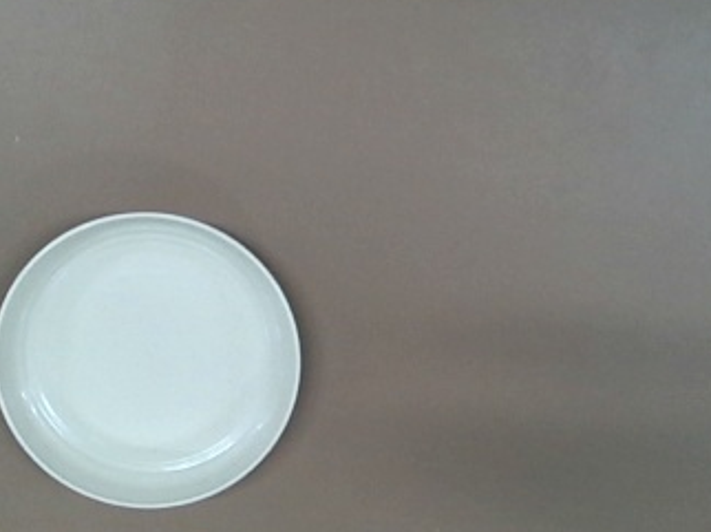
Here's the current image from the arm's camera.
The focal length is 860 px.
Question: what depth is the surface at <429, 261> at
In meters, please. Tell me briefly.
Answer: 0.578 m or so.

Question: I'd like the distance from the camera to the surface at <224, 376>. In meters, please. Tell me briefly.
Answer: That's 0.571 m.

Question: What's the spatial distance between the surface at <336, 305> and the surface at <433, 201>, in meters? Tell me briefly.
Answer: It's about 0.095 m.

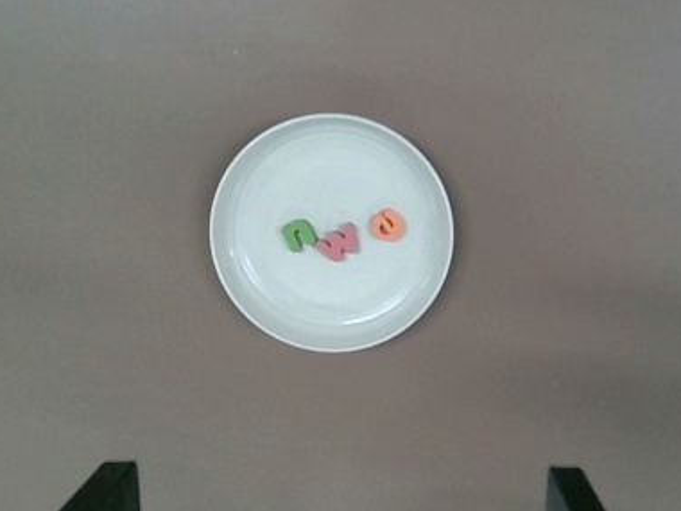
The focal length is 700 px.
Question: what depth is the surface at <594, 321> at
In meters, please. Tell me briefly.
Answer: 0.587 m or so.

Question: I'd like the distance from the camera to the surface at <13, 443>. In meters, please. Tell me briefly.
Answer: That's 0.674 m.

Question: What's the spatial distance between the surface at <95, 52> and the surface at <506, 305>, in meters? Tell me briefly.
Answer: It's about 0.402 m.

